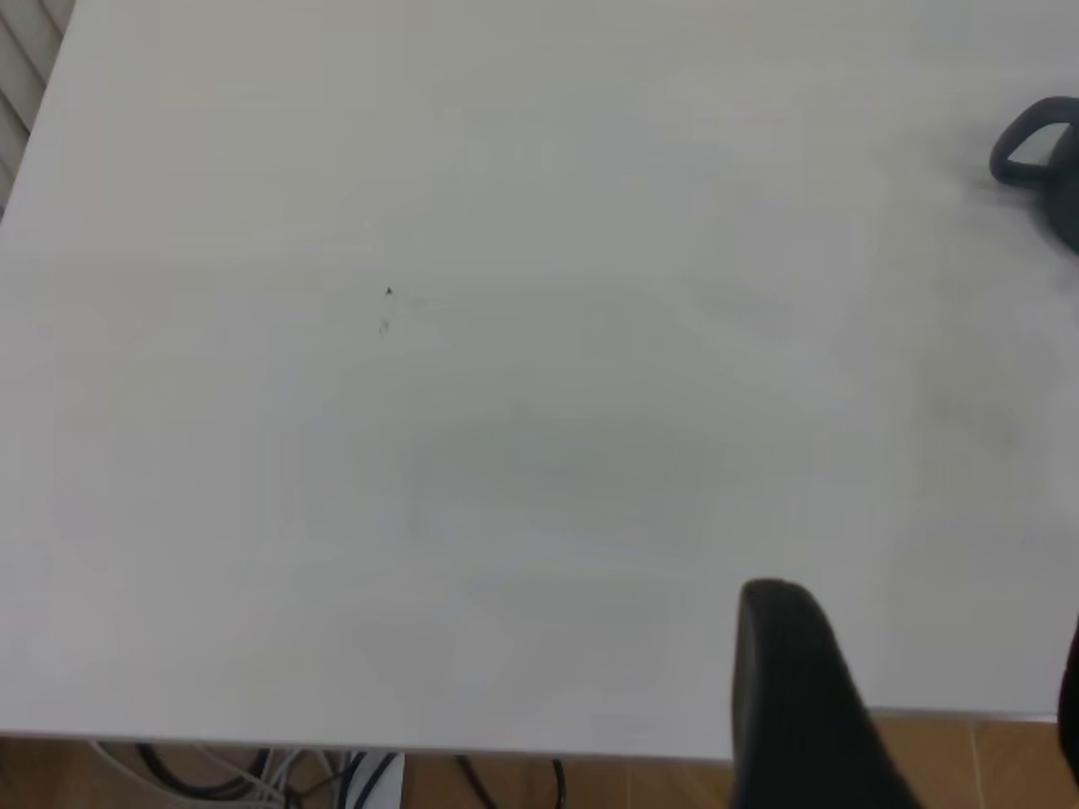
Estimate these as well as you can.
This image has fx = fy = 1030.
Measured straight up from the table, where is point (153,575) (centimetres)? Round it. 0 centimetres
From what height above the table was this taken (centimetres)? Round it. 48 centimetres
